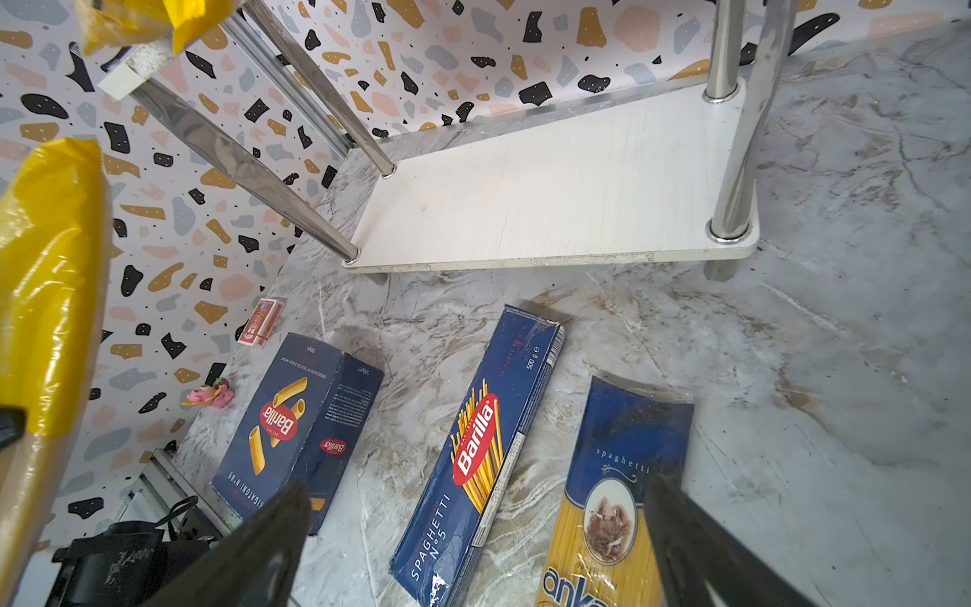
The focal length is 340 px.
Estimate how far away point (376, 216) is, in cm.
53.0
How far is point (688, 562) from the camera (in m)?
0.078
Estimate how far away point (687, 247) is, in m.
0.291
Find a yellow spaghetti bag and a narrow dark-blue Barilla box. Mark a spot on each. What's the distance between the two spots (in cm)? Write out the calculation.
Yellow spaghetti bag: at (632, 441), depth ~ 27.9 cm
Narrow dark-blue Barilla box: at (440, 549), depth ~ 29.6 cm
Gap in the image plane ~ 18.5 cm
Depth gap = 29.6 - 27.9 = 1.7 cm
Straight-line distance = sqrt(gap in the image plane**2 + depth gap**2) = sqrt(18.5**2 + 1.7**2) = 18.6 cm
